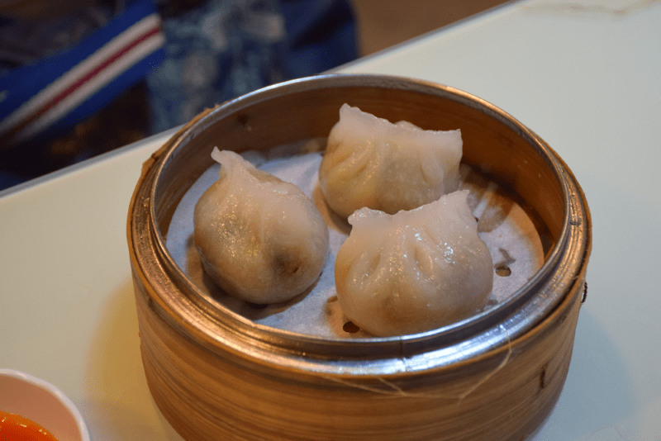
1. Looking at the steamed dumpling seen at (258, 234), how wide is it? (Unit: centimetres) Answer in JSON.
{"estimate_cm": 4.2}
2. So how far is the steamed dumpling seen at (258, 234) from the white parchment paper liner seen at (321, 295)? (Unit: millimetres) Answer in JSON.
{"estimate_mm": 30}
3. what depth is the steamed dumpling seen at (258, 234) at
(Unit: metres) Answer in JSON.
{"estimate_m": 0.301}
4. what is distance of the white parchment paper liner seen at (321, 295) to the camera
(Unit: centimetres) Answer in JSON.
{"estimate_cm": 30.6}
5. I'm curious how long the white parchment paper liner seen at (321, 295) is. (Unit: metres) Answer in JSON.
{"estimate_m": 0.130}
